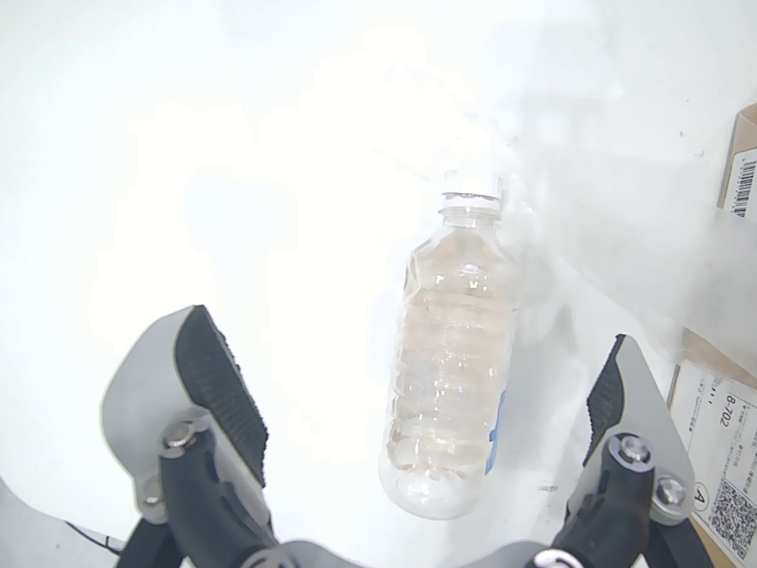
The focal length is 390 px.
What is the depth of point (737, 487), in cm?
17.7
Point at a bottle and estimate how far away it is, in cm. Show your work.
Location: (460, 279)
Edges: (431, 517), (477, 169)
Size in pixels = √((477 - 431)² + (517 - 169)²) = 351 px
Physical size ≈ 17.6 cm
Distance from the camera = focal length × physical size / size in pixels = 390 × 17.6 / 351 = 19.6 cm
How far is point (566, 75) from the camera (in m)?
0.210
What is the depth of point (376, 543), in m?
0.285
